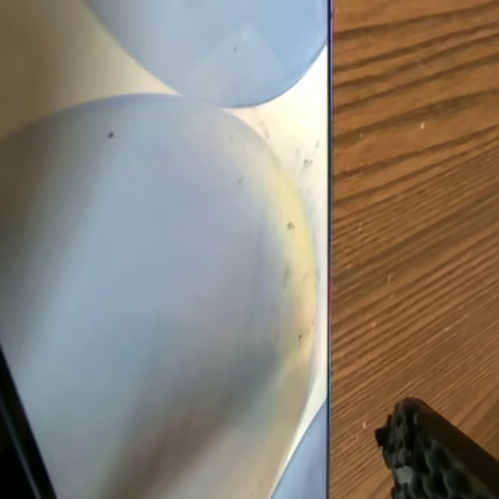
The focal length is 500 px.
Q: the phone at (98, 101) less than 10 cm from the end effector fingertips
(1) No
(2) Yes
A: (2) Yes
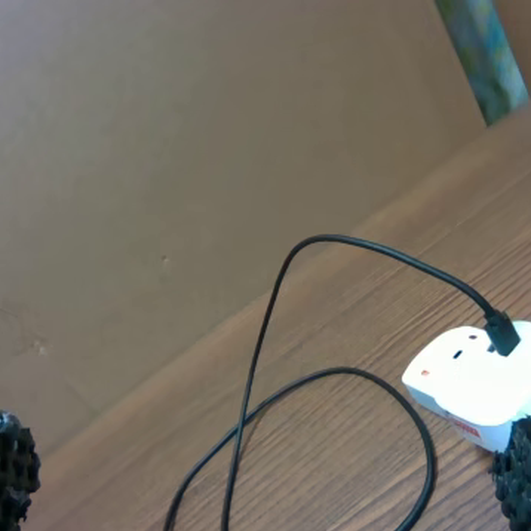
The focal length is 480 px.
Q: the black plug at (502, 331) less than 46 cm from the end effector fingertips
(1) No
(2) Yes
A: (2) Yes
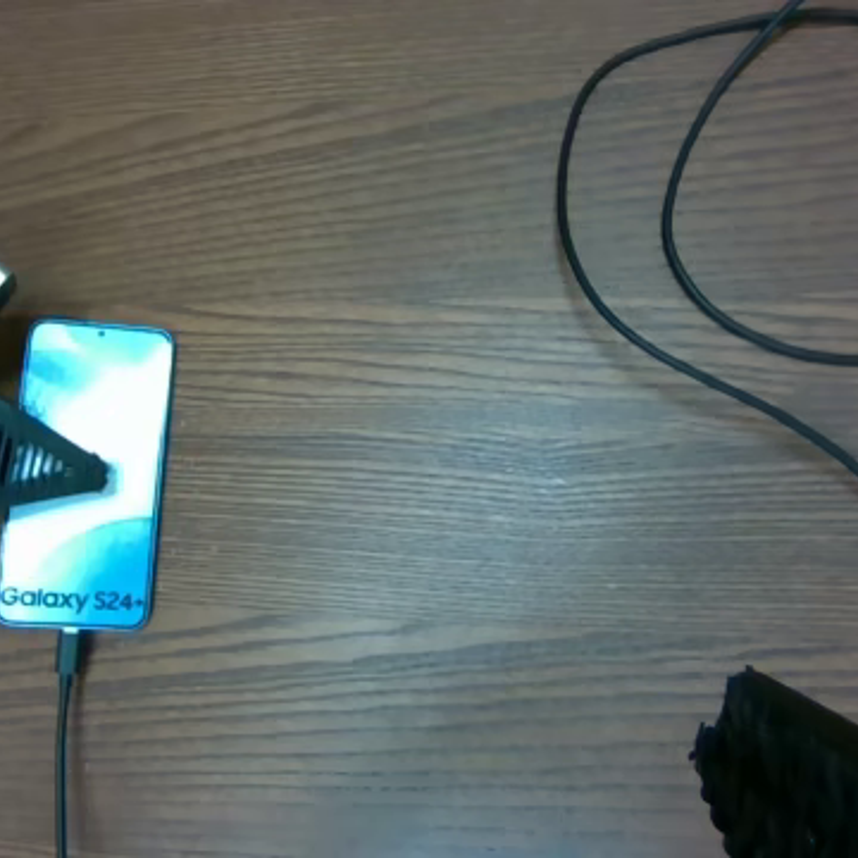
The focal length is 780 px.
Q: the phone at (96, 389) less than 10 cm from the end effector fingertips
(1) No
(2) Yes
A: (1) No
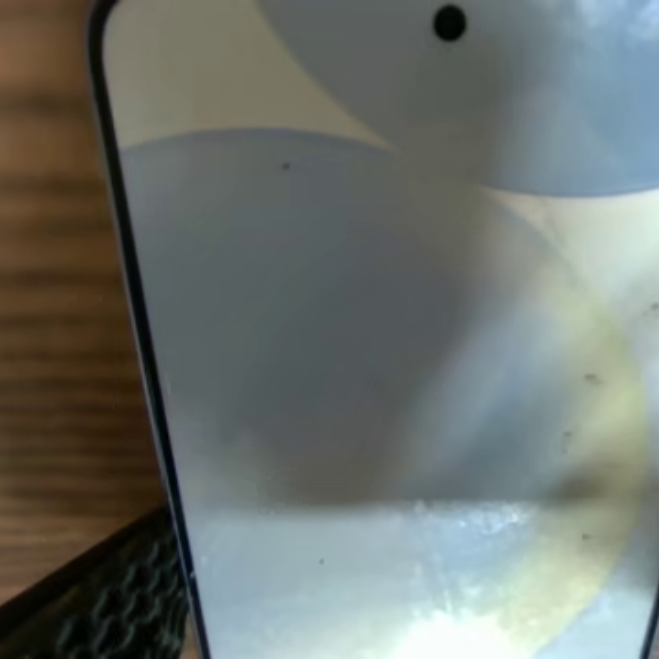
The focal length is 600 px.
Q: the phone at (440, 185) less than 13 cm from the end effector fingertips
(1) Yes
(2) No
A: (1) Yes
